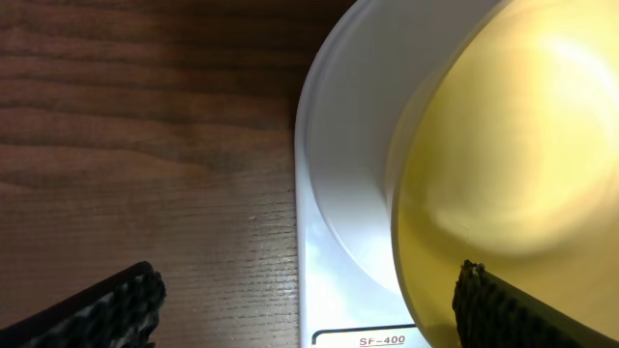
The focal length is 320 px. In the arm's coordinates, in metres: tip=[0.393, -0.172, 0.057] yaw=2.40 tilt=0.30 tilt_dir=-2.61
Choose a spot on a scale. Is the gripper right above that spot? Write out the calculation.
Scale: at (339, 213)
Where the gripper would land: (301, 236)
Gap right in the image ~ 0.014 m
Gap up in the image ~ 0.014 m
Image right, in the arm's axes = (cos(yaw), sin(yaw)) = (cos(2.40), sin(2.40)) = (-0.737, 0.675)
Image up, in the arm's axes = (-sin(yaw), cos(yaw)) = (-0.675, -0.737)
Move = gap right * image right + gap up * image up = 0.014 * (-0.737, 0.675) + 0.014 * (-0.675, -0.737) = (-0.020, -0.001) m
Target = tip + move = (0.393, -0.172) + (-0.020, -0.001) = (0.373, -0.173) m
Length of the move = sqrt((-0.020)**2 + (-0.001)**2) = 0.02002 m
Lined up (within 0.02 m)? 0.02002 >= 0.02, so no
